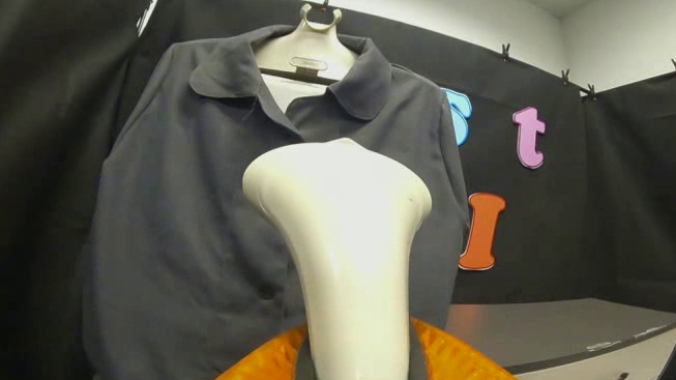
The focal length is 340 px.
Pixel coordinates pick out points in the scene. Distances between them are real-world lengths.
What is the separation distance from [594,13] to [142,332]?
3.298 metres

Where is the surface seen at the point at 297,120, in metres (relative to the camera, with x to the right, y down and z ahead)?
(-0.049, -0.094, 0.393)

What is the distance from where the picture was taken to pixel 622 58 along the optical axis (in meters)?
1.584

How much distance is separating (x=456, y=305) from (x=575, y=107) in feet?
4.534

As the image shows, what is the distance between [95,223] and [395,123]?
15.18 inches

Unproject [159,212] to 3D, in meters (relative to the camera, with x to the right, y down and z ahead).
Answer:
(-0.193, 0.029, 0.330)

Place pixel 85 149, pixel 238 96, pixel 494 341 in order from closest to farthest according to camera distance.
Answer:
pixel 238 96 < pixel 494 341 < pixel 85 149

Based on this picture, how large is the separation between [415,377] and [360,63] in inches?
16.05

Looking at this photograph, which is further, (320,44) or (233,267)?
(320,44)

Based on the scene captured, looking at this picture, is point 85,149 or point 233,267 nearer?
point 233,267

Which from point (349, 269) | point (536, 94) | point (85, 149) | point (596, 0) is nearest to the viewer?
point (349, 269)

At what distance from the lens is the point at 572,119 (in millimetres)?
1313

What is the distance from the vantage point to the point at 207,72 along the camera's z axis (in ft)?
1.253

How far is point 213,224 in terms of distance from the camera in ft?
1.149

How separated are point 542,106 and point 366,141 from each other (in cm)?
129.8

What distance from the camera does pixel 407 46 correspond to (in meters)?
1.223

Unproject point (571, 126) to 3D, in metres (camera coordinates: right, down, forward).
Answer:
(1.101, -0.341, 1.303)

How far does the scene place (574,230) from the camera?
1.230 metres

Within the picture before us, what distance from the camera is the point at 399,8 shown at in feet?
5.957

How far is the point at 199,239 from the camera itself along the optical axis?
341mm

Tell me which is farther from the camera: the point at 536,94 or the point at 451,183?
the point at 536,94

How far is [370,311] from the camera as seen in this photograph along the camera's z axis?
109 mm

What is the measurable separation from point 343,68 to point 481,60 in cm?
112.6
